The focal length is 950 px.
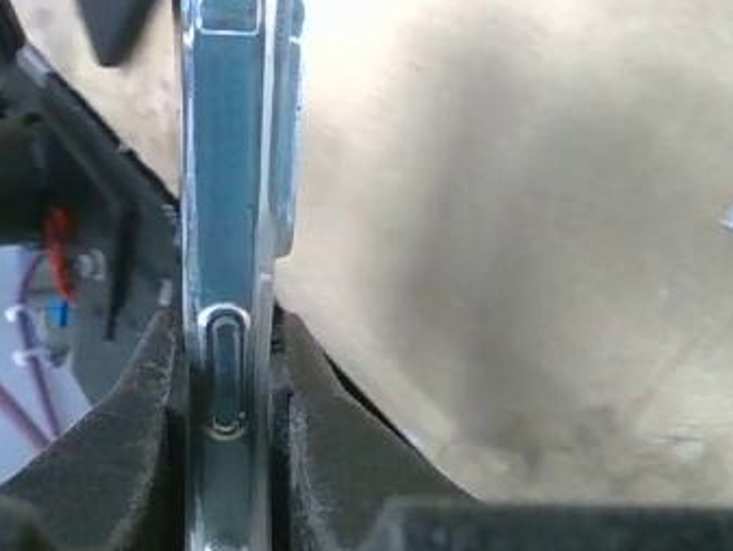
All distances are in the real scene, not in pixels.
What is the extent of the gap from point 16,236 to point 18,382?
0.165 meters

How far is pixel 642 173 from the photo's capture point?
0.609 feet

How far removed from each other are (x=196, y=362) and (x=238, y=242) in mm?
16

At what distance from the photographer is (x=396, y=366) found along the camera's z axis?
256mm

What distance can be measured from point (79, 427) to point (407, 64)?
16.4 cm

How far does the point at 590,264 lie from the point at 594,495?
0.159ft

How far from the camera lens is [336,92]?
26.3 cm

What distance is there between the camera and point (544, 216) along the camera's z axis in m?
0.207

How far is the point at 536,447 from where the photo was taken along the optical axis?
0.219m

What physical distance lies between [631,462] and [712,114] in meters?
0.070

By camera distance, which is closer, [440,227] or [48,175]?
[440,227]

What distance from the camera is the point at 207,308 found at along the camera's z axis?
0.346 feet

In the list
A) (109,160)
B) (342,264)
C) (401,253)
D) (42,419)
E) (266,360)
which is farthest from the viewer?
(42,419)

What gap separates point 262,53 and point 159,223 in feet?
0.933

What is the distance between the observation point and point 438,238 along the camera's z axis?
23.6cm

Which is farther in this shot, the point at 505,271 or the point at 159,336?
the point at 505,271

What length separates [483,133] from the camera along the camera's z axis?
218mm

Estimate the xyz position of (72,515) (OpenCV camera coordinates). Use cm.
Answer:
(-2.3, 1.9, 7.2)

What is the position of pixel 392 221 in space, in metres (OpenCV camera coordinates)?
(0.006, -0.014, 0.249)

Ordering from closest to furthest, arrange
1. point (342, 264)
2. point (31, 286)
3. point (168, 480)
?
1. point (168, 480)
2. point (342, 264)
3. point (31, 286)

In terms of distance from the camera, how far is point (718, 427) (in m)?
0.180

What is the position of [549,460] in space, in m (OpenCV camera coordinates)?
(0.039, 0.040, 0.216)

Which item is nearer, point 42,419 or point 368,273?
point 368,273
